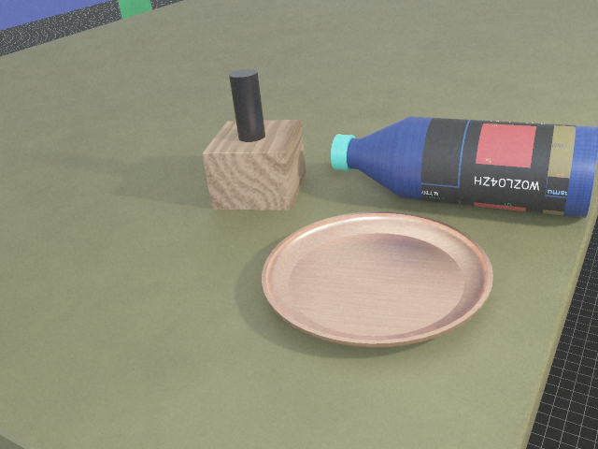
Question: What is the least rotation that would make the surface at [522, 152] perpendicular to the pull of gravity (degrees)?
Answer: 46

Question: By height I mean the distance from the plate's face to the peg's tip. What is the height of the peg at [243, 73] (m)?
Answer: 0.054

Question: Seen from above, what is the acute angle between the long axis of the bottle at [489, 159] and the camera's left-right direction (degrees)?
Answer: 23

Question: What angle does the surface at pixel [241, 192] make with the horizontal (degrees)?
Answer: 90

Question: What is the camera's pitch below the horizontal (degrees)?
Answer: 30

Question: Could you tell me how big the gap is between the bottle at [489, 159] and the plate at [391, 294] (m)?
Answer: 0.024

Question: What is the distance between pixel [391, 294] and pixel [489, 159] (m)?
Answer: 0.129

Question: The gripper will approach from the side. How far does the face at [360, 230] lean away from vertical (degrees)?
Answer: 76

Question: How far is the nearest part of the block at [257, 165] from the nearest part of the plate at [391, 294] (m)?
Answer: 0.049

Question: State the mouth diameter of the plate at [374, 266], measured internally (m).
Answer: 0.143

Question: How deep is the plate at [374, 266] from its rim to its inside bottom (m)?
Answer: 0.009

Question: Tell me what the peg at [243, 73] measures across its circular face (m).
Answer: 0.023

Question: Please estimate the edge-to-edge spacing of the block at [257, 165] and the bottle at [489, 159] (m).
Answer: 0.031

